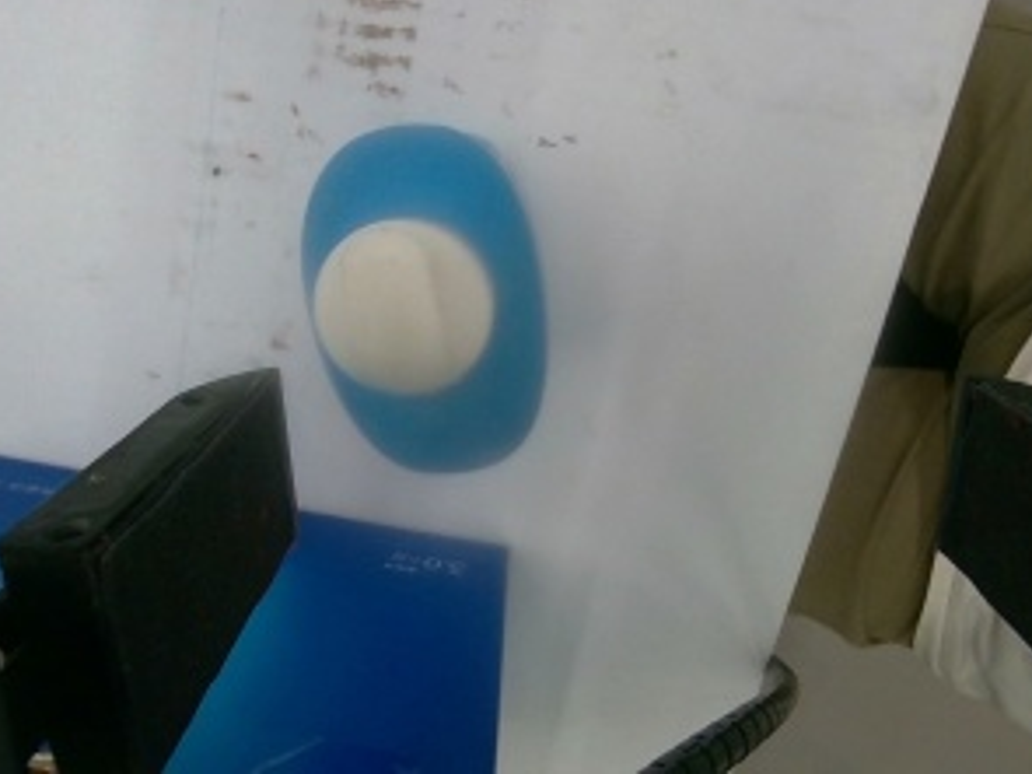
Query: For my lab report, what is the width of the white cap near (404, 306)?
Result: 3.1cm
